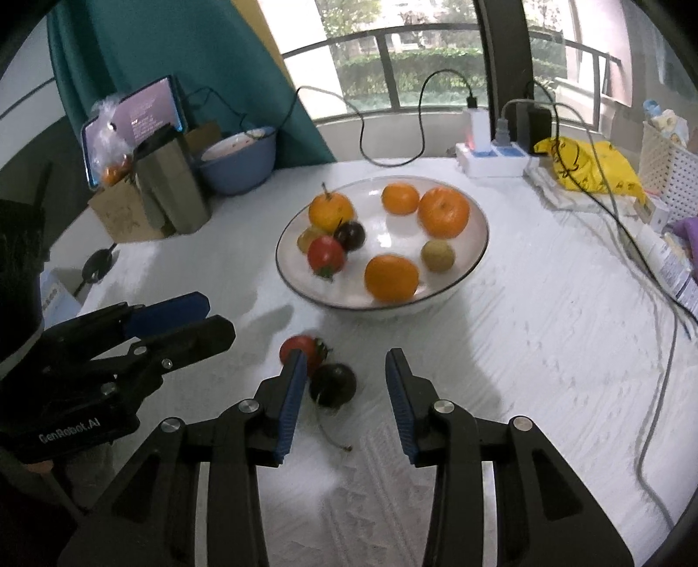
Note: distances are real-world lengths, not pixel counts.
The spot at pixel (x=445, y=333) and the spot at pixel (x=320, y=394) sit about 8.8 cm from each other.
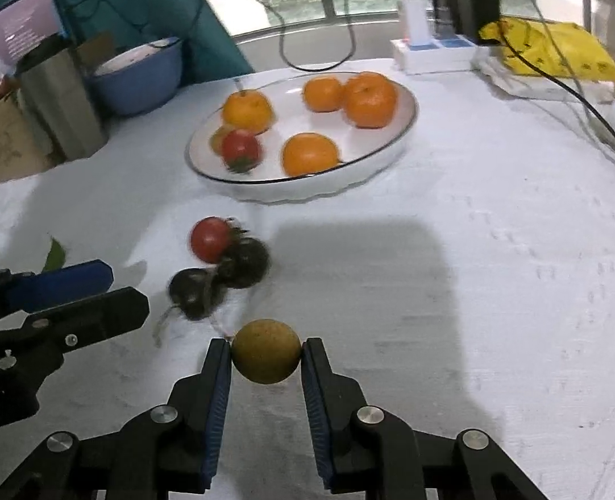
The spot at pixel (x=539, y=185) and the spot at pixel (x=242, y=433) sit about 21.6 cm from each other.
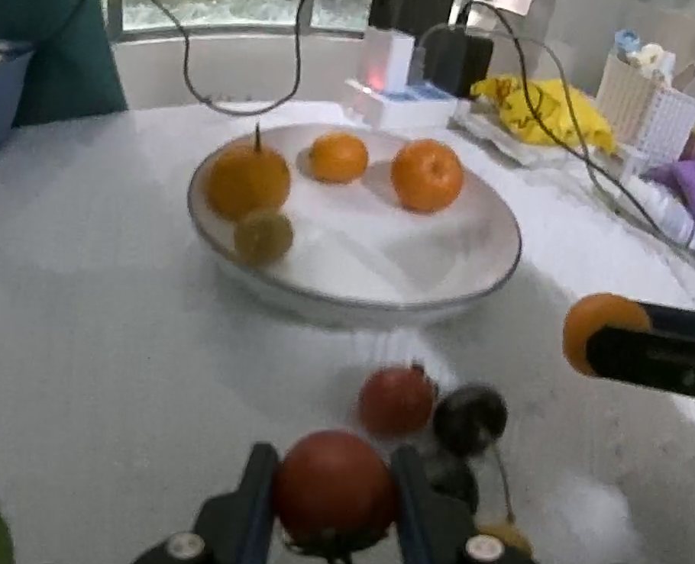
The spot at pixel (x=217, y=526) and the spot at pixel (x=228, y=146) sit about 23.0 cm from each other.
